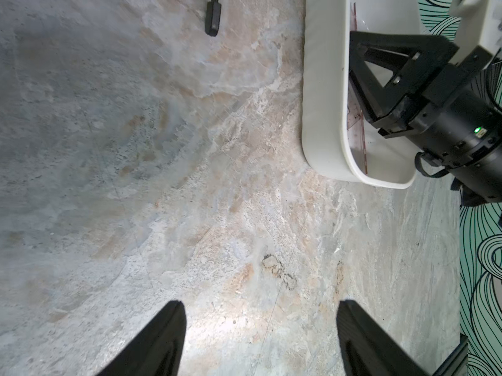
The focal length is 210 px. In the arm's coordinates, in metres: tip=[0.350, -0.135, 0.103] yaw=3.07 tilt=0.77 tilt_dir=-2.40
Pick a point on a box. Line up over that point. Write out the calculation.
Box: pixel (323, 97)
Spot straight below the gripper: (196, 262)
Error right in the image ≈ 0.108 m
Error up in the image ≈ 0.143 m
Image right, in the arm's axes = (cos(yaw), sin(yaw)) = (cos(3.07), sin(3.07)) = (-0.997, 0.072)
Image up, in the arm's axes = (-sin(yaw), cos(yaw)) = (-0.072, -0.997)
Move = error right × image right + error up × image up = 0.108 × (-0.997, 0.072) + 0.143 × (-0.072, -0.997) = (-0.118, -0.135) m
Target = tip + move = (0.350, -0.135) + (-0.118, -0.135) = (0.232, -0.270) m
Distance to move = √((-0.118)² + (-0.135)²) = 0.179 m
Lined up before the move (within 0.02 m)? 0.179 ≥ 0.02, so no
